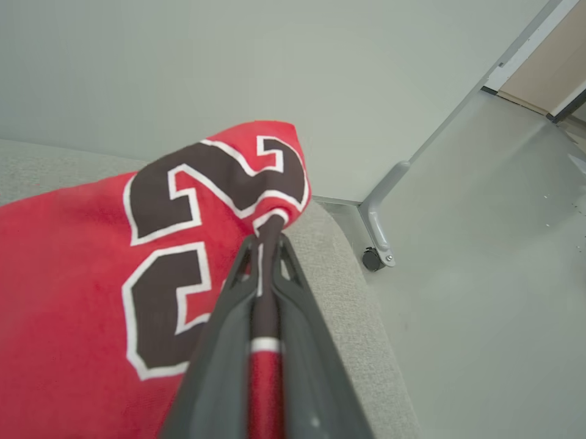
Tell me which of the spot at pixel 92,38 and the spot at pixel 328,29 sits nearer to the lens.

The spot at pixel 92,38

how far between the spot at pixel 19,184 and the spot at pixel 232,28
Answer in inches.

15 in

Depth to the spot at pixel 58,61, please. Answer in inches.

16 in

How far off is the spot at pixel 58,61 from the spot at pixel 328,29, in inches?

17 in

